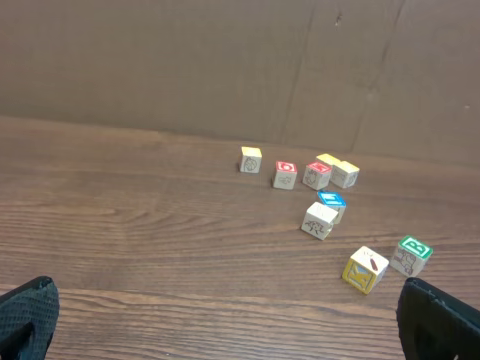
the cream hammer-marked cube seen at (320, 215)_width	3cm.
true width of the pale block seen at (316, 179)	4cm.
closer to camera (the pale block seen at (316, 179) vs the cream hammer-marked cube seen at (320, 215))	The cream hammer-marked cube.
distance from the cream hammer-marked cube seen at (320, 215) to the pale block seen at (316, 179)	12cm.
